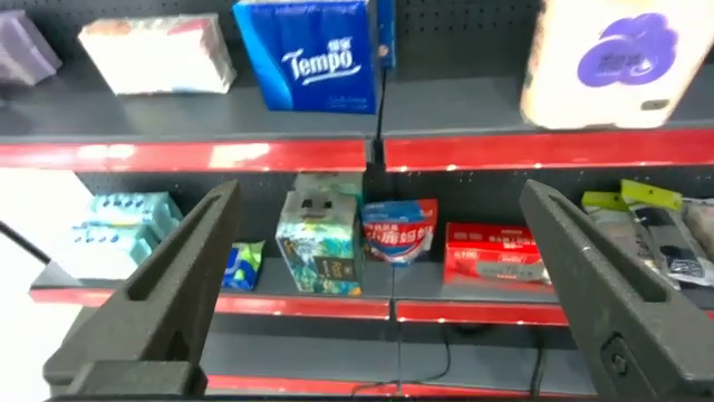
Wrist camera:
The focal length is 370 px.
[request] Which has the lower depth value, point (483, 350) or point (617, 32)?
A. point (617, 32)
B. point (483, 350)
[reply] A
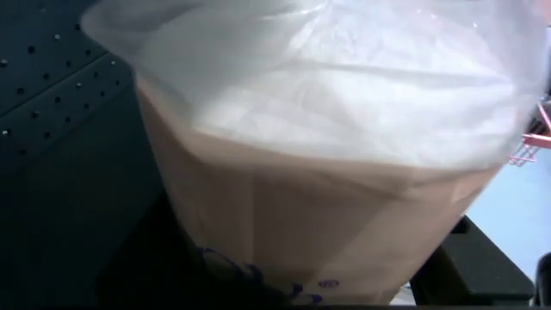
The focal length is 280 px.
[request] Which has the lower depth value, point (132, 202) or point (120, 88)?
A. point (132, 202)
B. point (120, 88)
[reply] A
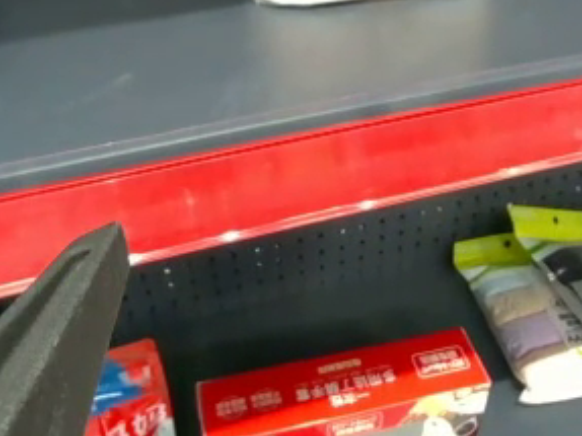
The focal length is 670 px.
[request] Which has the lower depth value, point (439, 394) or point (349, 96)?
A. point (439, 394)
B. point (349, 96)
[reply] B
